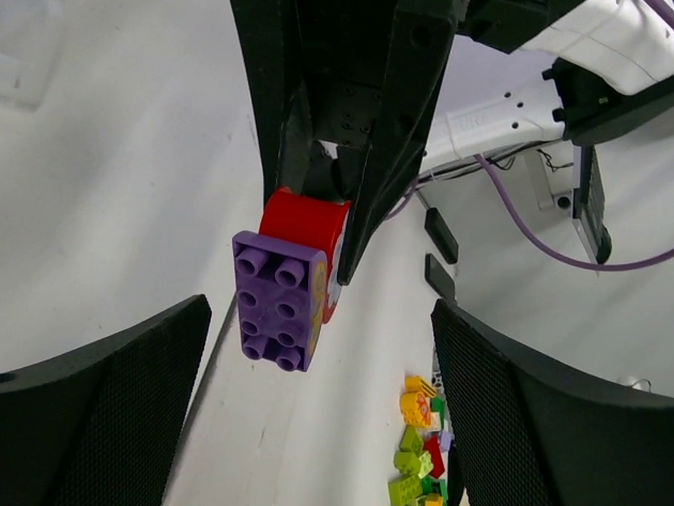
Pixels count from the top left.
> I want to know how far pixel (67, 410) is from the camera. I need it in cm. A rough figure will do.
~7 cm
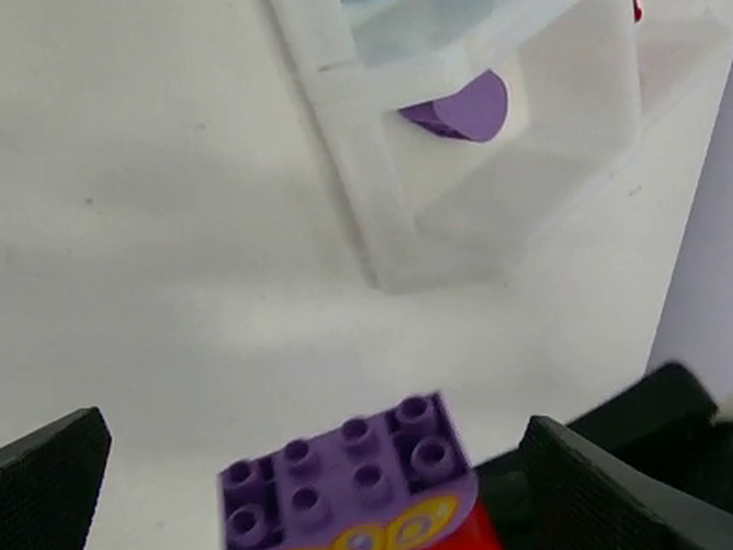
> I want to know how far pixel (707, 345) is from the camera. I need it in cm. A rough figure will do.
~75 cm
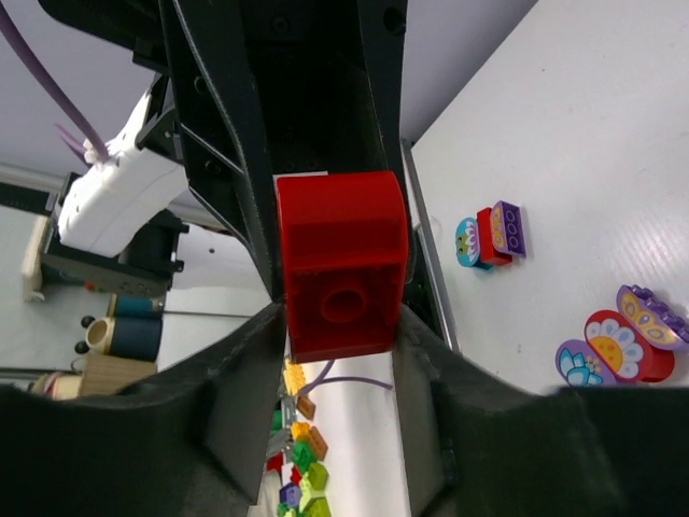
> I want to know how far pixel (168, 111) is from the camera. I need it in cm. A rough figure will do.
~25 cm
